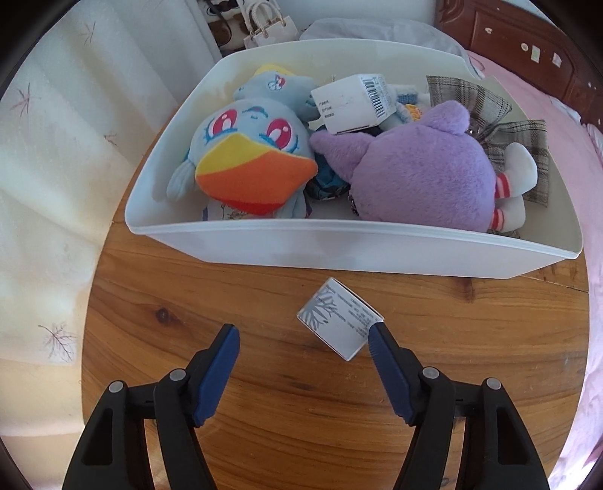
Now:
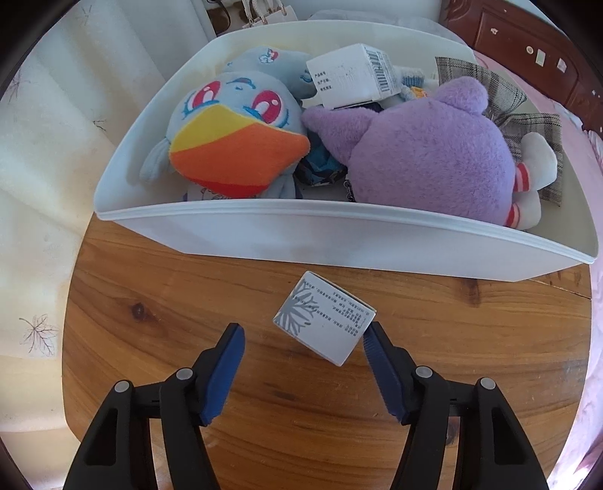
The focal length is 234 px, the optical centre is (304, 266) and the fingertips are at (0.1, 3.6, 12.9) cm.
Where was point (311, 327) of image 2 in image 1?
[328, 325]
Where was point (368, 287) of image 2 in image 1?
[371, 287]
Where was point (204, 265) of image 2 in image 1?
[226, 272]
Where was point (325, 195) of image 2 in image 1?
[331, 207]
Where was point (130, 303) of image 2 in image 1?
[154, 309]
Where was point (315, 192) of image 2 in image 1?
[323, 205]
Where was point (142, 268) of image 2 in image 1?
[165, 276]
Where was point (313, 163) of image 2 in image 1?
[320, 181]
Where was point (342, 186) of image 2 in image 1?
[346, 200]
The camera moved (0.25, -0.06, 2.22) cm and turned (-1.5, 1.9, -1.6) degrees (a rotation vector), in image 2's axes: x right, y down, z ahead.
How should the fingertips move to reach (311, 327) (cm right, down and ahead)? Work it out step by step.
Same point in image 1: (328, 325)
Lens distortion: small
Without the rotation = (328, 325) rotated by (1.5, -1.9, 1.6) degrees = (319, 319)
Disparity in x = 319 - 311 = 8 px, too small to triangulate
Depth by eye ≈ 10.6 cm
Right of the camera = (x - centre x) × depth / focal length = (311 - 304) × 10.6 / 234 = 0.3 cm
Down from the camera = (y - centre y) × depth / focal length = (327 - 266) × 10.6 / 234 = 2.8 cm
From the fingertips = (right, down, depth) - fingertips = (0.3, 2.8, 10.6) - (0.1, 3.6, 12.9) = (0.2, -0.8, -2.3) cm
Would the fingertips close on that exact spot? maybe
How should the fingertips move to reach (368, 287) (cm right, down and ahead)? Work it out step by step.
Same point in image 1: (371, 287)
Lens distortion: small
Without the rotation = (371, 287) rotated by (1.5, -1.9, 1.6) degrees = (362, 282)
Disparity in x = 362 - 368 = -6 px, too small to triangulate
Depth by eye ≈ 14.3 cm
Right of the camera = (x - centre x) × depth / focal length = (368 - 304) × 14.3 / 234 = 3.9 cm
Down from the camera = (y - centre y) × depth / focal length = (287 - 266) × 14.3 / 234 = 1.3 cm
From the fingertips = (right, down, depth) - fingertips = (3.9, 1.3, 14.3) - (0.1, 3.6, 12.9) = (3.8, -2.3, 1.4) cm
Would the fingertips close on that exact spot? no
